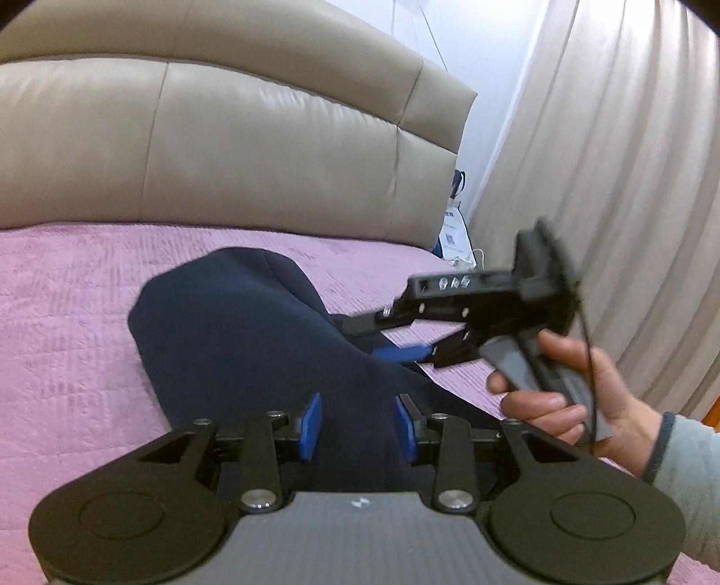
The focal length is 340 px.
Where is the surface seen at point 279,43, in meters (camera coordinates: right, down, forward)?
(-0.192, -0.623, 0.579)

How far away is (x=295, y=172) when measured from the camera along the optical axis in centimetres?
76.8

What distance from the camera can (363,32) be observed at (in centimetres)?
65.9

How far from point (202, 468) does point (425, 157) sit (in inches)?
44.08

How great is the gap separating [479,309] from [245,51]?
742 millimetres

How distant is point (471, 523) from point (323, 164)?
2.853 feet

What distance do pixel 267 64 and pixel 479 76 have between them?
3.516ft

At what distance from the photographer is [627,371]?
1000mm

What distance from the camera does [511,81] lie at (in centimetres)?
128.3

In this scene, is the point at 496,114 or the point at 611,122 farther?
the point at 496,114

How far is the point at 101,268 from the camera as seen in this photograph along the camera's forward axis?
1.365 ft

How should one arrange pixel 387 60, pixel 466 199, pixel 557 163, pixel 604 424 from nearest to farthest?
pixel 604 424
pixel 387 60
pixel 557 163
pixel 466 199

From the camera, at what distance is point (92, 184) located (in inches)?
18.31

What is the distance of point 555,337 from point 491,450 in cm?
20.5

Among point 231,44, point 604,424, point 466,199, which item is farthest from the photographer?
point 466,199

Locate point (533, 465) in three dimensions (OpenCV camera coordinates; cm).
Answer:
(4.0, 3.6, 6.6)

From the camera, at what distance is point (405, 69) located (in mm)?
790

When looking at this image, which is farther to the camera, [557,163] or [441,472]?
[557,163]

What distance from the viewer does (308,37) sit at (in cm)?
60.2

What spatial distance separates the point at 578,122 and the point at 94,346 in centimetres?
173.7

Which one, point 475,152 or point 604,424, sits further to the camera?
point 475,152

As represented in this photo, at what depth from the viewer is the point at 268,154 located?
70.0 centimetres

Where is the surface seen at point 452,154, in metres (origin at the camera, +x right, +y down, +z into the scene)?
(0.322, -0.562, 1.082)
